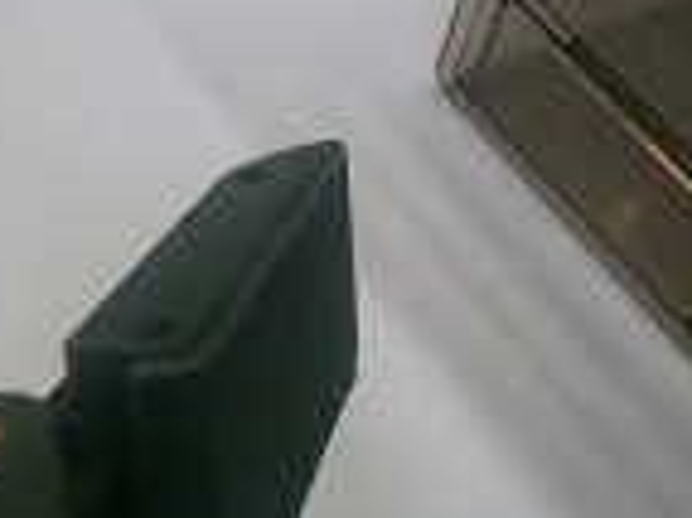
By my estimate, the spot at pixel (200, 12) is 0.236m from the camera.
In the depth comparison of the spot at pixel (287, 394) and the spot at pixel (70, 65), the closer one is the spot at pixel (287, 394).
Between the spot at pixel (176, 399) and the spot at pixel (568, 394), the greater distance from the camera belongs to the spot at pixel (568, 394).
Relative to the camera, the spot at pixel (675, 317) sits at a depth of 0.203m.
